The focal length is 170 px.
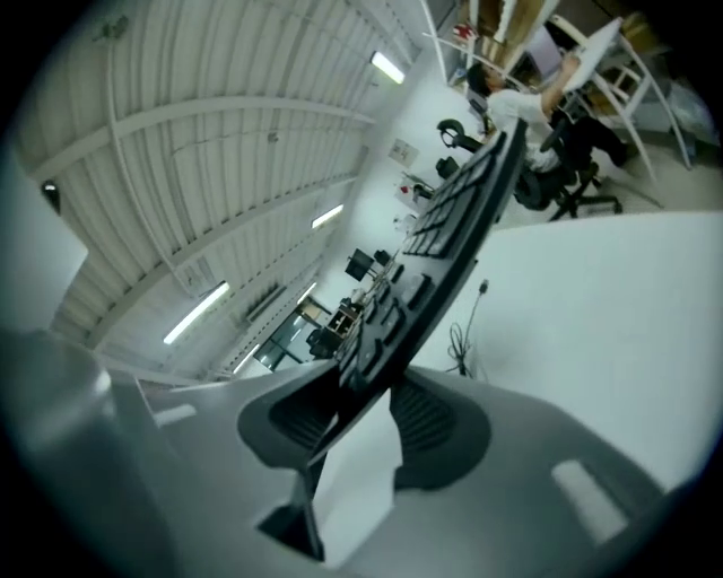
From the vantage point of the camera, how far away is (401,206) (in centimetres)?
396.5

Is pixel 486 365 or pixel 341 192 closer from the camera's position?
pixel 486 365

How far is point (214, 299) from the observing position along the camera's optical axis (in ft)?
6.221

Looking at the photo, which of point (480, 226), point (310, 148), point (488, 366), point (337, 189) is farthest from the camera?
point (337, 189)

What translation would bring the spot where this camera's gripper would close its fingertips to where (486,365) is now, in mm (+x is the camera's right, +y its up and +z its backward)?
(199, -75, -114)

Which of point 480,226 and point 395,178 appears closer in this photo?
point 480,226

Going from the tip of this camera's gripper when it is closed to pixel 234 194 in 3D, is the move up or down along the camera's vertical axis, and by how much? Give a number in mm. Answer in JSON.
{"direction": "up", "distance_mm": 1180}

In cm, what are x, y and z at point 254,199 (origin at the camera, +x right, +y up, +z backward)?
(-157.2, 121.8, -207.4)

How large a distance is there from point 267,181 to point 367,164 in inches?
105.10

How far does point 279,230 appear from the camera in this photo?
3.158m

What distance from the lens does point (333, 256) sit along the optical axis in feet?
19.585

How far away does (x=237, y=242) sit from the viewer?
231.2cm

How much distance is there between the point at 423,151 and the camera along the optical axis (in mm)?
2934

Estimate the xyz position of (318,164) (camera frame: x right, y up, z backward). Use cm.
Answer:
(-85.7, 223.3, -276.0)

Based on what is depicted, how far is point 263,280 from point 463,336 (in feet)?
13.096

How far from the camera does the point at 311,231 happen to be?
4.539m

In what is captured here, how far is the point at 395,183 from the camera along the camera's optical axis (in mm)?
3461

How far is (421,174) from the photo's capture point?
10.644ft

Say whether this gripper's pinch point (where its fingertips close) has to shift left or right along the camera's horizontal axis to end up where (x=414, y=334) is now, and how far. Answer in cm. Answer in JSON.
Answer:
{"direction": "right", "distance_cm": 3.0}

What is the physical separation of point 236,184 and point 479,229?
2.563 metres

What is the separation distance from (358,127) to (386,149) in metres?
0.804

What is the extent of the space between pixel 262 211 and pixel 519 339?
9.536 feet

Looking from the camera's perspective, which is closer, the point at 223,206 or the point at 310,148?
the point at 223,206

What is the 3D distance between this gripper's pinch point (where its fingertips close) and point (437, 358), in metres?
0.304

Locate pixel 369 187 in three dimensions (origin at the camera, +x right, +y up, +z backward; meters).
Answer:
(0.156, 2.490, -4.103)

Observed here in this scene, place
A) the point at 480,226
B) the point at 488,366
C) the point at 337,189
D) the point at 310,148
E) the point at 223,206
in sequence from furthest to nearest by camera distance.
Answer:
the point at 337,189 → the point at 310,148 → the point at 223,206 → the point at 488,366 → the point at 480,226

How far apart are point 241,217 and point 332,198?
2686mm
